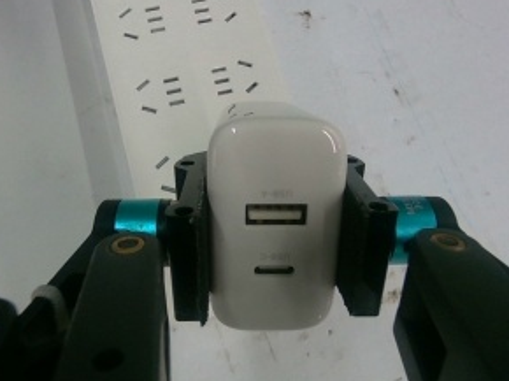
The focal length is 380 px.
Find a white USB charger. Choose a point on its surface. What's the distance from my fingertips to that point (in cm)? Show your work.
Where the fingertips would meet: at (264, 227), depth ≈ 11.2 cm
White USB charger: at (276, 229), depth ≈ 9.4 cm
Forward = object depth - fingertip depth = 9.4 - 11.2 = -1.8 cm
Right of the fingertips ≈ 0.1 cm
Down from the fingertips ≈ -0.1 cm
Straight-line distance = sqrt(forward^2 + right^2 + down^2) = sqrt((-1.8)^2 + 0.1^2 + (-0.1)^2) = 1.8 cm
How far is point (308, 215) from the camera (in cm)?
9.3
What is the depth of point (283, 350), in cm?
20.3
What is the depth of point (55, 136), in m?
0.214
